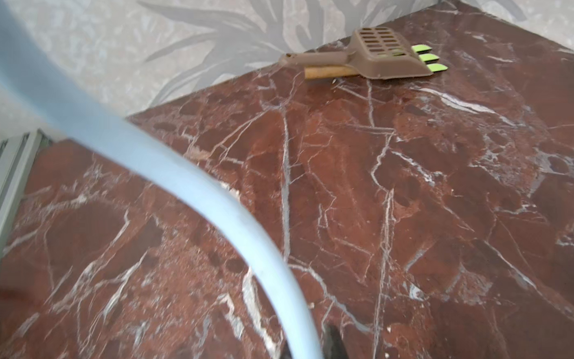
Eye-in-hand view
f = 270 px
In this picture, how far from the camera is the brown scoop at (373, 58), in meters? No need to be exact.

~0.33 m

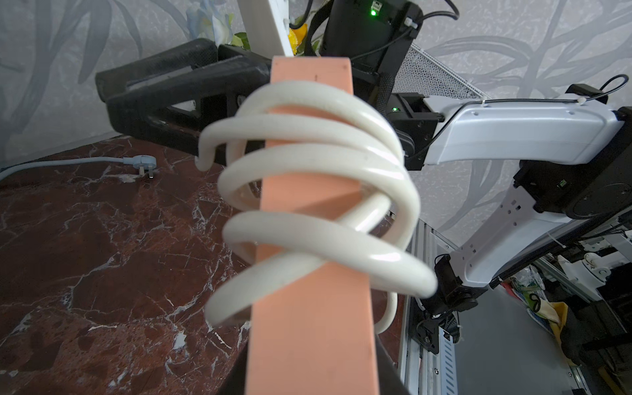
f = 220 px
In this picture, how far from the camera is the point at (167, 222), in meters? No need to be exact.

~0.40 m

